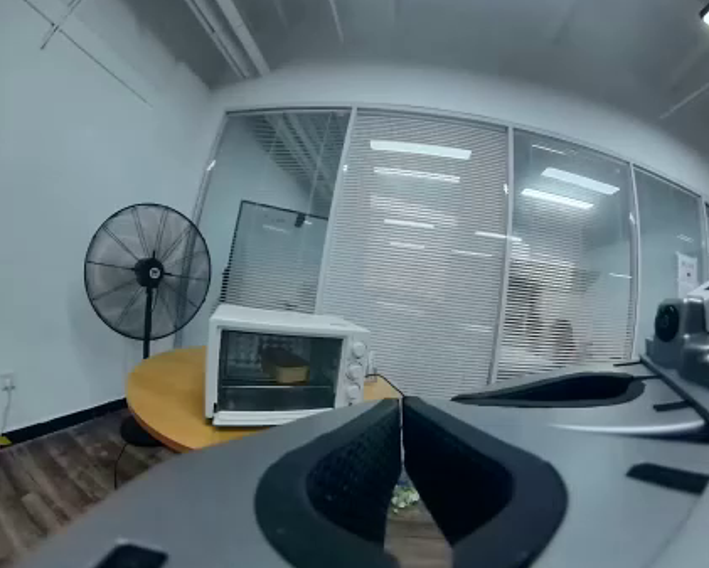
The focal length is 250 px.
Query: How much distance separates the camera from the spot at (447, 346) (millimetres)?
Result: around 1388 millimetres
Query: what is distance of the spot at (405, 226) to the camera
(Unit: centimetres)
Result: around 146.1 centimetres
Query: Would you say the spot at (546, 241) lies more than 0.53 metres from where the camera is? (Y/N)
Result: Y
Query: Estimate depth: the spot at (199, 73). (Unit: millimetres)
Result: around 1651 millimetres
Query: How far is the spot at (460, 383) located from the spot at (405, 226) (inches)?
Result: around 39.1 inches
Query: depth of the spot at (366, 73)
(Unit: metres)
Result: around 1.561 metres
